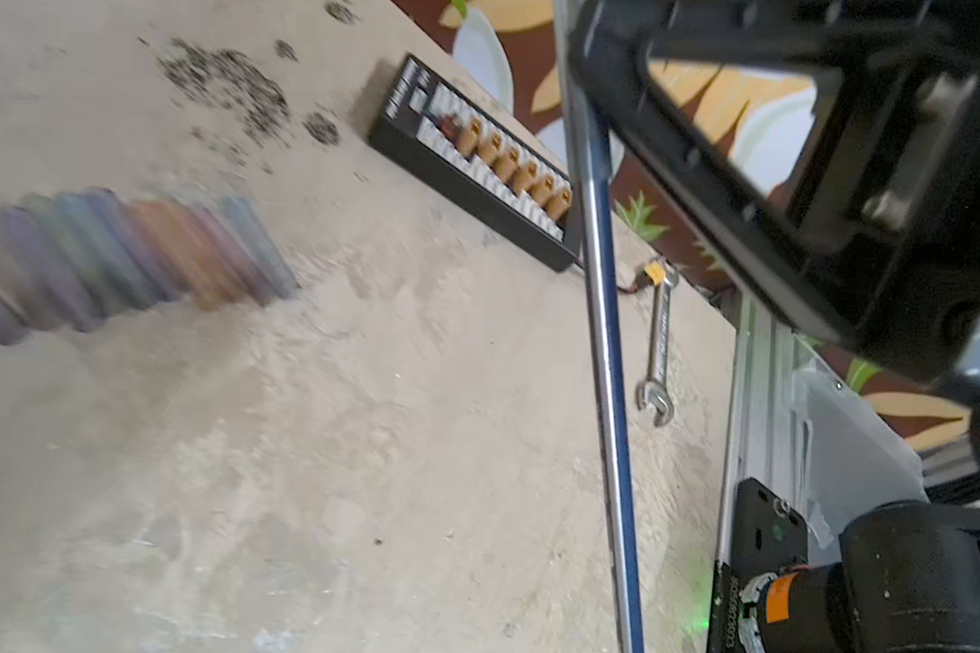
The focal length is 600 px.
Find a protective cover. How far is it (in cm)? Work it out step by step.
Pixel: (96, 260)
Opposite edges: (79, 192), (99, 327)
Size in pixels = sqrt((99 - 79)^2 + (327 - 192)^2) = 136 px
Actual size ≈ 5.4 cm
Depth = focal length * actual size / size in pixels = 600 * 5.4 / 136 = 23.8 cm
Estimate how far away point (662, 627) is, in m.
0.35
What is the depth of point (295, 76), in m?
0.33
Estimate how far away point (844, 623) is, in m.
0.33
